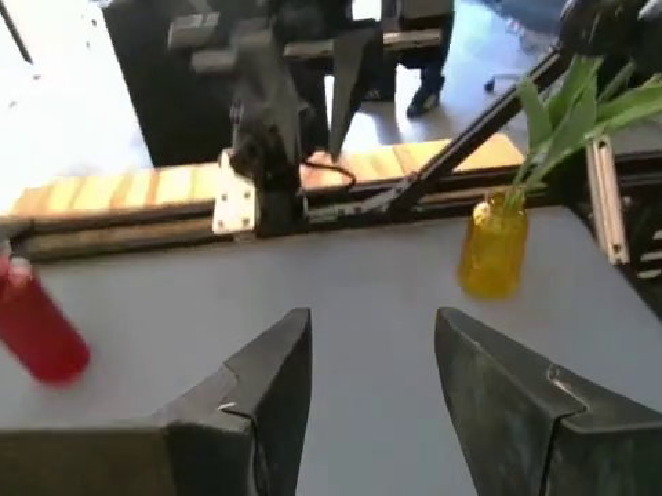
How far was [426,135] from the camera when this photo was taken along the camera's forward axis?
2310mm

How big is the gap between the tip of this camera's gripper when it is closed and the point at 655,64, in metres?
0.225

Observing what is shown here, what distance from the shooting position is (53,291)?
0.505 meters

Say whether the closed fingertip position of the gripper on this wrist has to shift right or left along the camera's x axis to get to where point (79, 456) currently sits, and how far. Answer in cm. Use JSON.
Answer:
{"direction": "left", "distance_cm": 3.1}

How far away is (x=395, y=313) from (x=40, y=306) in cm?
32.1

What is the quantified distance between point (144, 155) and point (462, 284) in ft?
7.565

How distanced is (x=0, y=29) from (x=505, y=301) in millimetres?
4305

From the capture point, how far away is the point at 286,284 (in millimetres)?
493

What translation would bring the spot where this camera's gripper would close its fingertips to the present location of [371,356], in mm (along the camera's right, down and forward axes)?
(28, 82, 311)

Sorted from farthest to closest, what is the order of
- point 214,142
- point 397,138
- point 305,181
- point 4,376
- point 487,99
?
point 487,99
point 397,138
point 214,142
point 305,181
point 4,376

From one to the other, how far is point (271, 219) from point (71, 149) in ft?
8.032

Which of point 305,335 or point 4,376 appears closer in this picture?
point 305,335

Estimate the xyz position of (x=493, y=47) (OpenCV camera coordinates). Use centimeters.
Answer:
(115.5, -143.0, 317.2)

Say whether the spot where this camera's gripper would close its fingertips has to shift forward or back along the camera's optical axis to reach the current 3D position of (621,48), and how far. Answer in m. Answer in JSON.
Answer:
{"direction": "forward", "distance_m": 0.113}

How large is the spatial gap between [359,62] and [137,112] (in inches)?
60.70

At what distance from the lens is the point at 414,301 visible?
0.467 metres

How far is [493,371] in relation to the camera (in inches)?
2.94

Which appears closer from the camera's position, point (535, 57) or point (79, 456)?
point (79, 456)

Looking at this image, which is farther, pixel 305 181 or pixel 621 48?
pixel 305 181

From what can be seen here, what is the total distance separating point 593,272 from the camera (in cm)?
48.4

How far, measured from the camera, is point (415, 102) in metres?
2.574

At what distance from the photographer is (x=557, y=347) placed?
41.4cm

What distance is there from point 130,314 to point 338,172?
0.323 meters

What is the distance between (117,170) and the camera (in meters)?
2.306

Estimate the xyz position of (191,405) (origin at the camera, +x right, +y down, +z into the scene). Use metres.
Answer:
(-0.019, 0.022, 0.061)

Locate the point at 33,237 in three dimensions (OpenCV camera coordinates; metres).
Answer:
(-0.377, -0.013, 0.563)

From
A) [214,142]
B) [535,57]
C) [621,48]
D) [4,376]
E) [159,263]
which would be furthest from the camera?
[535,57]
